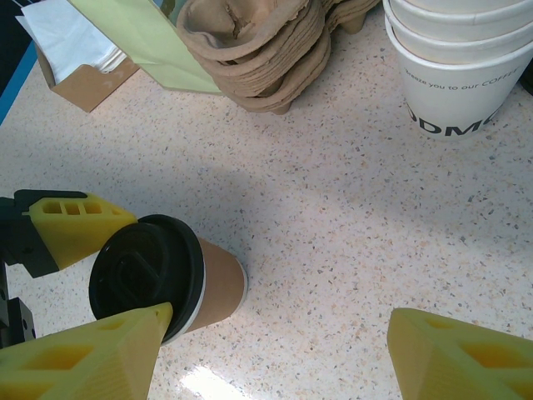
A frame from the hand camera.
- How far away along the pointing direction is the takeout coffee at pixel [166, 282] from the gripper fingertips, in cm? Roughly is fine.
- 9 cm.
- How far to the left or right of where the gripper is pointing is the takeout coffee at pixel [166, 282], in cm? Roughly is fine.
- 6 cm left.
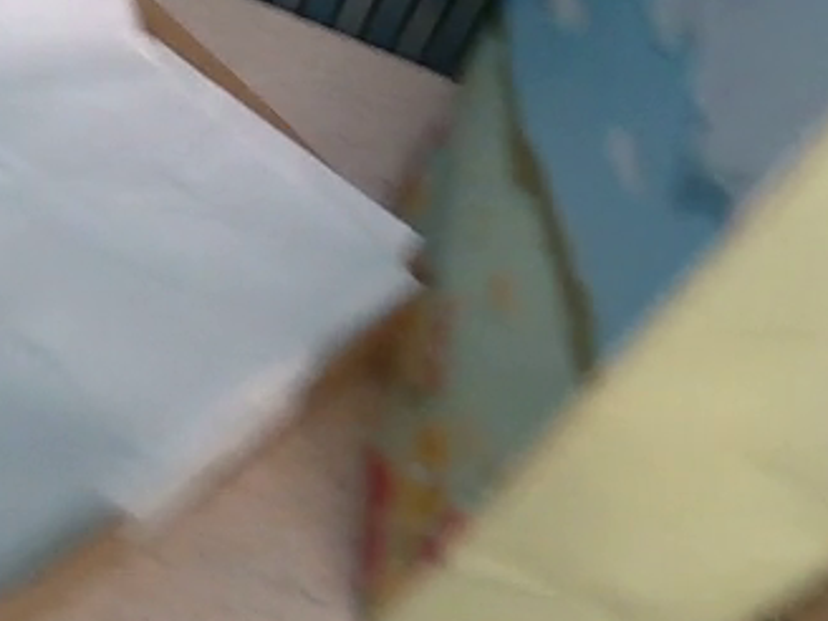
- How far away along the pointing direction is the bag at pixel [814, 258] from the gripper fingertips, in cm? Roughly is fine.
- 11 cm.
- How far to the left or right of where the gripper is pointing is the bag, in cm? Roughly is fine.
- 8 cm right.
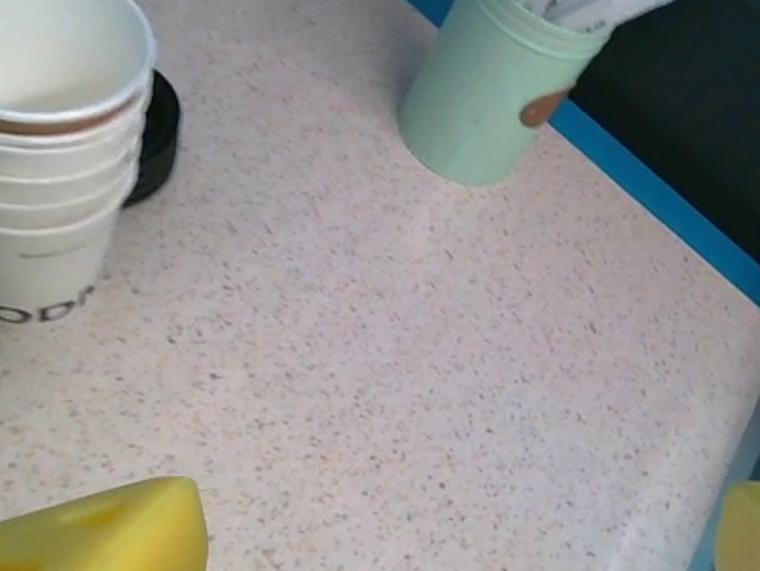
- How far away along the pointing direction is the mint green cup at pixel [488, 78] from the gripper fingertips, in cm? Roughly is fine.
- 44 cm.
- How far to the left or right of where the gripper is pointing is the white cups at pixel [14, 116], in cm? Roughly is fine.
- 15 cm left.
